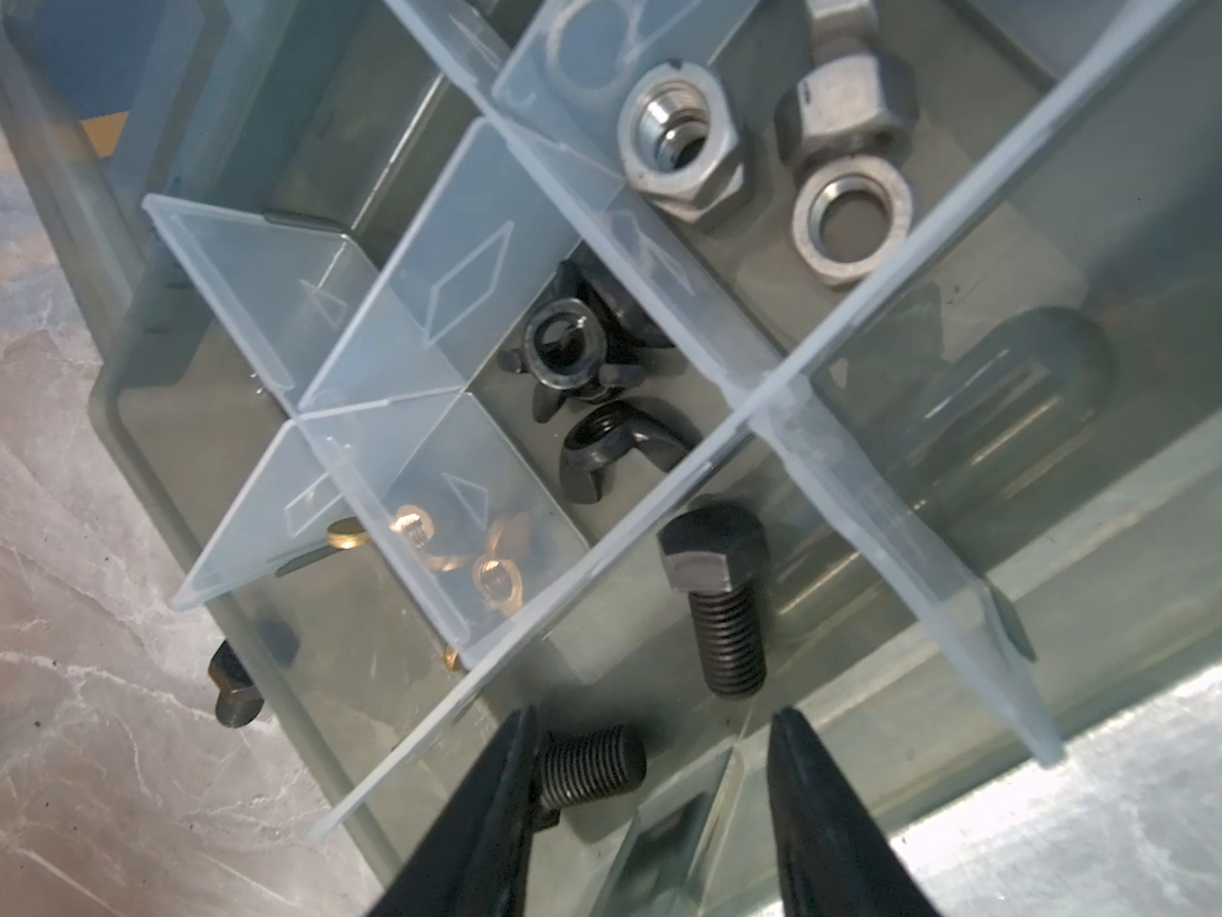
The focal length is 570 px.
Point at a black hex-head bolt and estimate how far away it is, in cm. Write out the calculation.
Pixel: (712, 542)
Opposite edges: (700, 507), (758, 690)
Span in pixels = sqrt((758 - 700)**2 + (690 - 507)**2) = 192 px
Physical span ~ 4.5 cm
Depth = focal length * physical span / span in pixels = 570 * 4.5 / 192 = 13.4 cm
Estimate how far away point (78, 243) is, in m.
0.198
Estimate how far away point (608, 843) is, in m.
0.175
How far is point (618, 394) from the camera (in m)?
0.152
